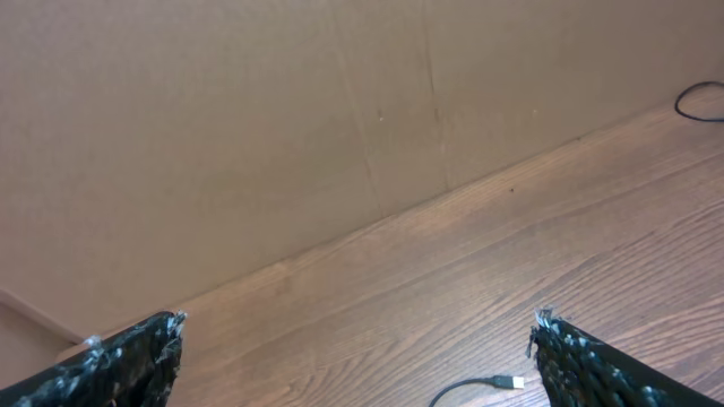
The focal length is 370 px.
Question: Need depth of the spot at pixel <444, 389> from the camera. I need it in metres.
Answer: The distance from the camera to the spot at pixel <444, 389> is 0.512 m.

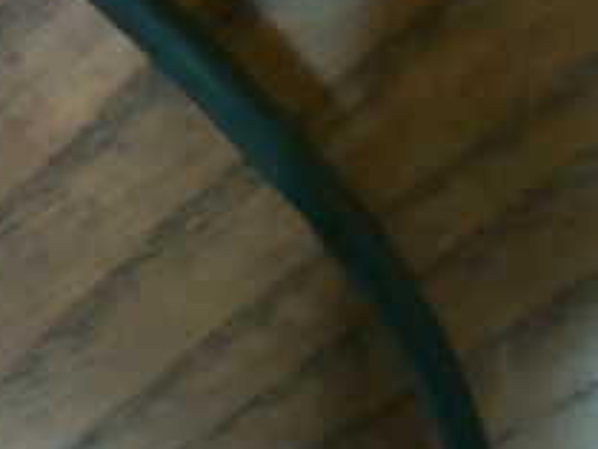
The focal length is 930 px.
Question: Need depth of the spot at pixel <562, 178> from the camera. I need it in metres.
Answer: The distance from the camera to the spot at pixel <562, 178> is 0.073 m.

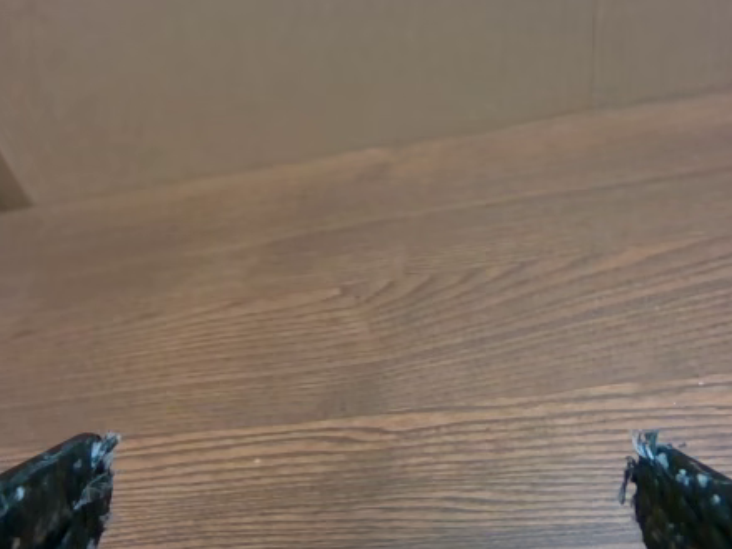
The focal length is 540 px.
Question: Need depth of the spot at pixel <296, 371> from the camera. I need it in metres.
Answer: The distance from the camera to the spot at pixel <296, 371> is 0.337 m.

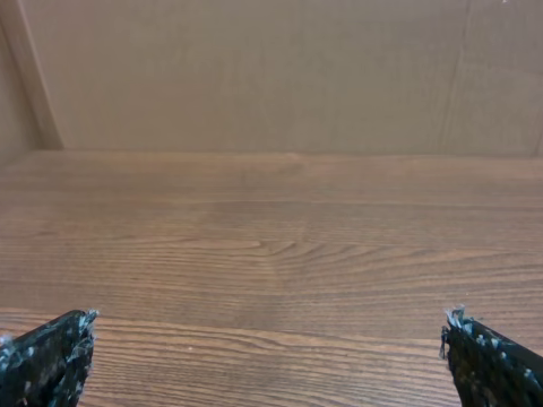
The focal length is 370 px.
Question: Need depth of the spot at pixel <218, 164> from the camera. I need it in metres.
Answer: The distance from the camera to the spot at pixel <218, 164> is 0.595 m.

